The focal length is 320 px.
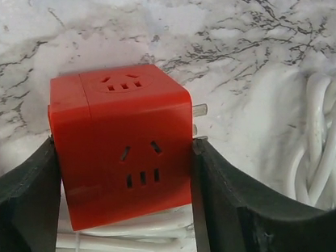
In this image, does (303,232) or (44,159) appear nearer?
(303,232)

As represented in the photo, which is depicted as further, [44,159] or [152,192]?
[152,192]

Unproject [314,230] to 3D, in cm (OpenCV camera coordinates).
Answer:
(2.0, 1.4, 4.5)

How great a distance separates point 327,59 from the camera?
22.2cm

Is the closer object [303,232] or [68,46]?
[303,232]

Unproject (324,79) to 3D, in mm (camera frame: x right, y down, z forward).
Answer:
(96, -29, 200)

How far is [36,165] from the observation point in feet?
0.350

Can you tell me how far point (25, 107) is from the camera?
6.89 inches

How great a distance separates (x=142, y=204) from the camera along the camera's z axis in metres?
0.142

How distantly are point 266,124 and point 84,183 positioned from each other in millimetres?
145

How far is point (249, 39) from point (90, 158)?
0.129 meters

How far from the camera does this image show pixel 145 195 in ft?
0.461

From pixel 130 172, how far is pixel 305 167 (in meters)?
0.139

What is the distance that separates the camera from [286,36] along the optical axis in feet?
0.674

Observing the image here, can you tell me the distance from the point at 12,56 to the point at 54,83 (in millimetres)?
31

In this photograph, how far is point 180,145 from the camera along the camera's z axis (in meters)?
0.136

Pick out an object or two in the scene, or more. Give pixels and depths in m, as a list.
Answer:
- red cube plug (120, 144): 0.127 m

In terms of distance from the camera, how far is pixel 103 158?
12.7 centimetres
